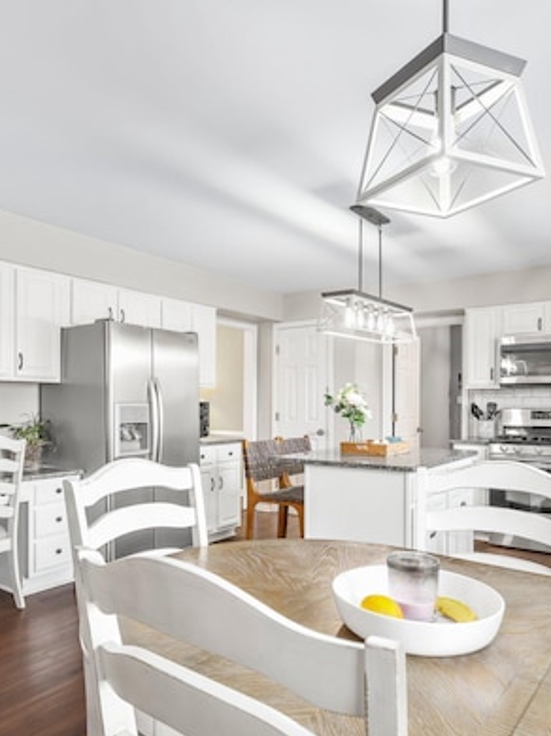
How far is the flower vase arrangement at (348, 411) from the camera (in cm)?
363.5
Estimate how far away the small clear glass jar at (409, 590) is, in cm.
105.6
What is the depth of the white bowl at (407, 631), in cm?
98.4
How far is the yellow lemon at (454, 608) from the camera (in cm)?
112.6
